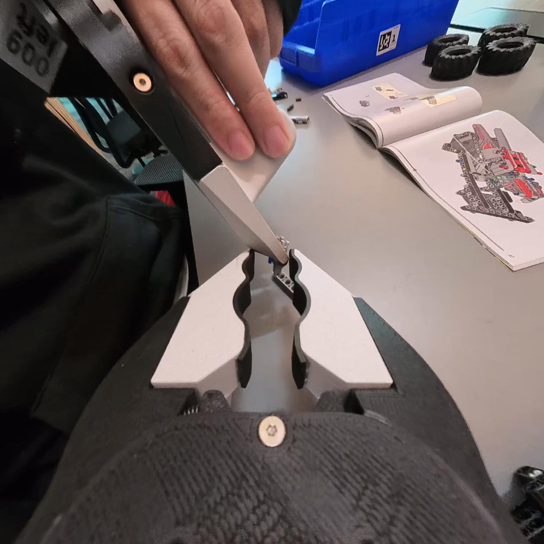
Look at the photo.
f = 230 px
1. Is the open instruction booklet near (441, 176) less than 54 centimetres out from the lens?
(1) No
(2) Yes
2
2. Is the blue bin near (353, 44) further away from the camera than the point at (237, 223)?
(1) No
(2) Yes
2
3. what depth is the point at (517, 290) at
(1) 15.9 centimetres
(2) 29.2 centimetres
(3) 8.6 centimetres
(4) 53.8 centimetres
1
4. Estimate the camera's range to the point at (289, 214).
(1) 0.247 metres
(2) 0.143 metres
1
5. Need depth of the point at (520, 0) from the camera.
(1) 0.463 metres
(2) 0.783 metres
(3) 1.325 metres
1
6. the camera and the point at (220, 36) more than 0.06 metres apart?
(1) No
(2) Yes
2
